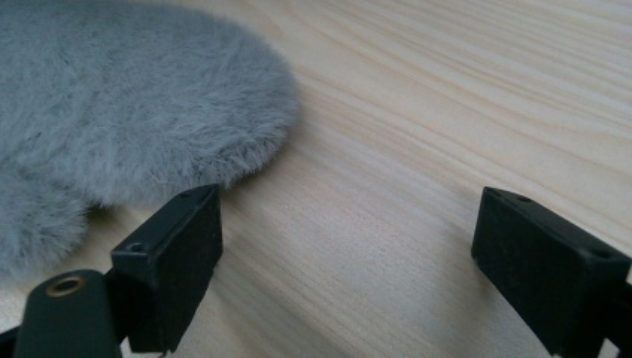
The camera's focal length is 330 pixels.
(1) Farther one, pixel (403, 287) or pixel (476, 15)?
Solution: pixel (476, 15)
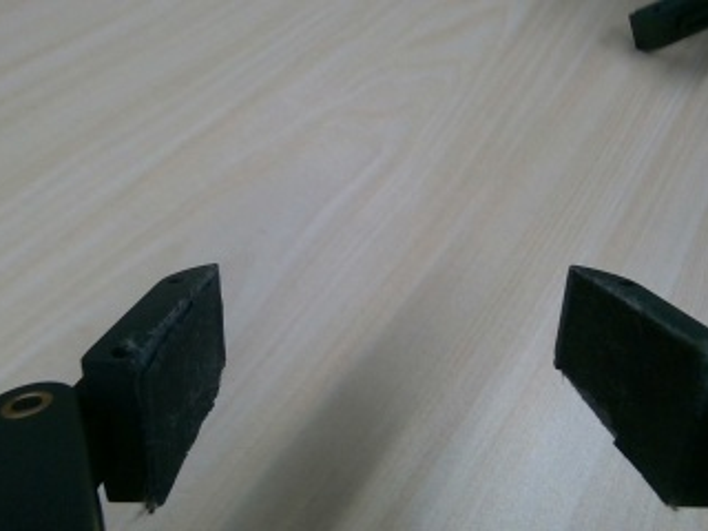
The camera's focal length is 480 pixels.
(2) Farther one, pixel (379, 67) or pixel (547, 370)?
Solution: pixel (379, 67)
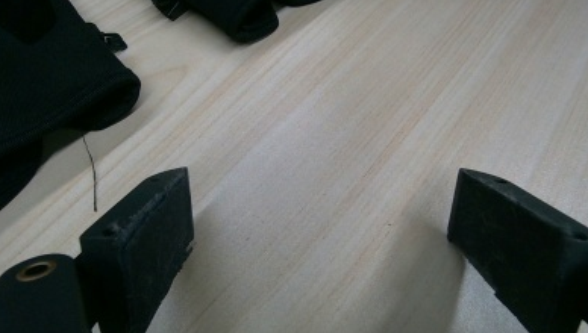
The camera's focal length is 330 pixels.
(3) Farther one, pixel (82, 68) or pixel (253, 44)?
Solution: pixel (253, 44)
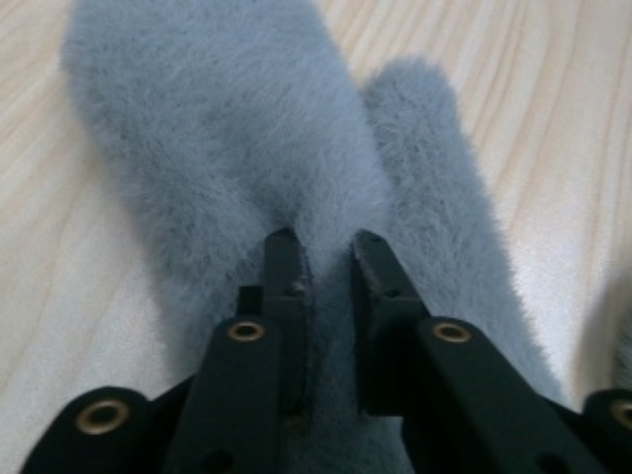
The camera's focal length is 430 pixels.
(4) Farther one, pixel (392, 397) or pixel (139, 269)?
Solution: pixel (139, 269)
